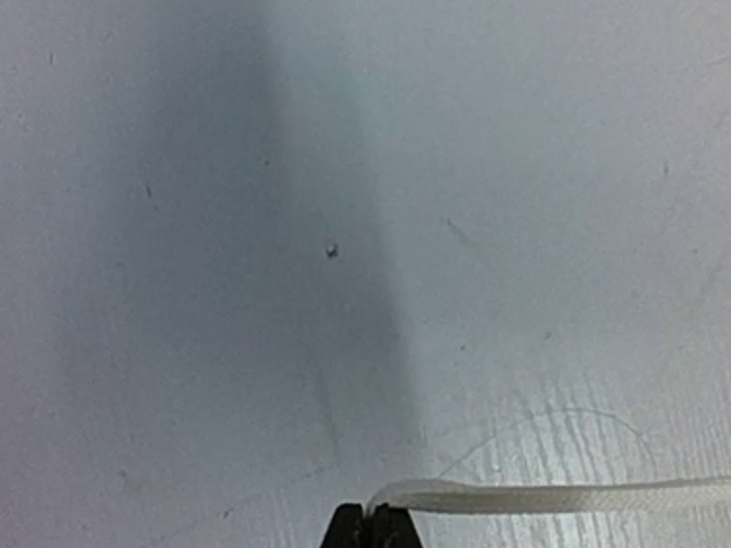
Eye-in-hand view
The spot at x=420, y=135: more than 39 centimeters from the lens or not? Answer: no
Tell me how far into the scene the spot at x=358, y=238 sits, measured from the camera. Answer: about 20.0 centimeters
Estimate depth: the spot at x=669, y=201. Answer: about 19.5 centimeters
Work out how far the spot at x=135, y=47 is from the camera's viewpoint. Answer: about 20.8 centimeters
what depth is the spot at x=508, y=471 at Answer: about 19.3 centimeters
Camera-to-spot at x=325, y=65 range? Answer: about 20.3 centimeters
